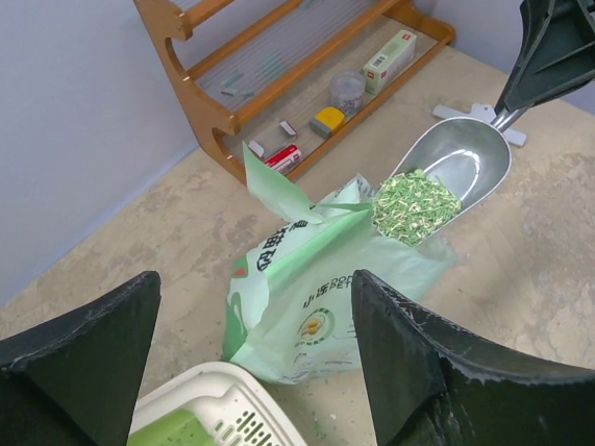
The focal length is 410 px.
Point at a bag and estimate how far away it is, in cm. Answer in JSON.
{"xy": [289, 319], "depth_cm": 34.0}
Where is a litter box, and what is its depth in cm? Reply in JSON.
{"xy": [211, 413], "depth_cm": 43.8}
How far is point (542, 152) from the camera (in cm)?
63.3
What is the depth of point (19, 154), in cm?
53.7
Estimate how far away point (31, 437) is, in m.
0.069
